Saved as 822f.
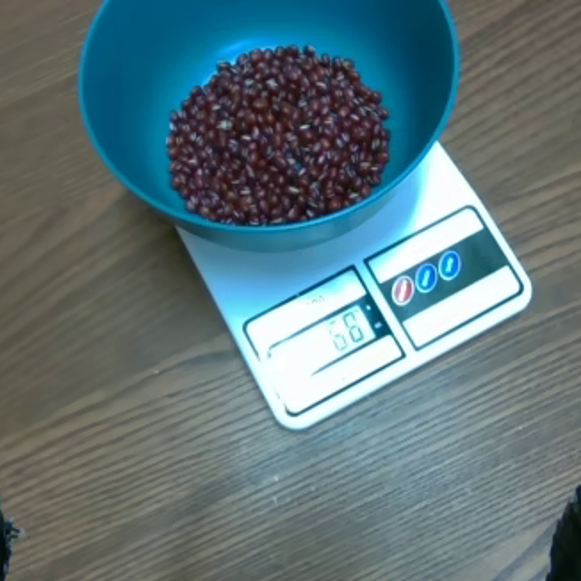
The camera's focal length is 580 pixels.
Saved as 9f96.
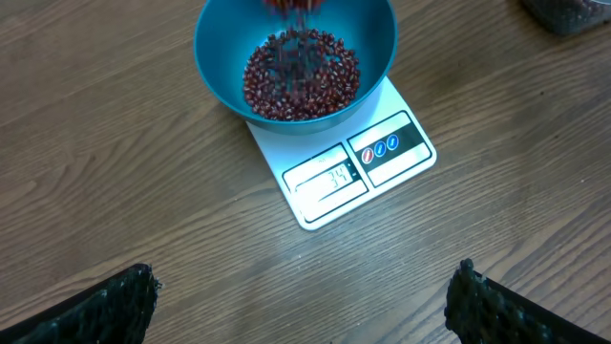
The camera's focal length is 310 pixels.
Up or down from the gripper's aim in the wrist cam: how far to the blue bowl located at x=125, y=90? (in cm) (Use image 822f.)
up by 5.0
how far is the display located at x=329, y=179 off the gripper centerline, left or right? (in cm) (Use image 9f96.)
right by 2.3
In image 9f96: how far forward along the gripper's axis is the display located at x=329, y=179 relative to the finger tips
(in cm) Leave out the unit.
19.7
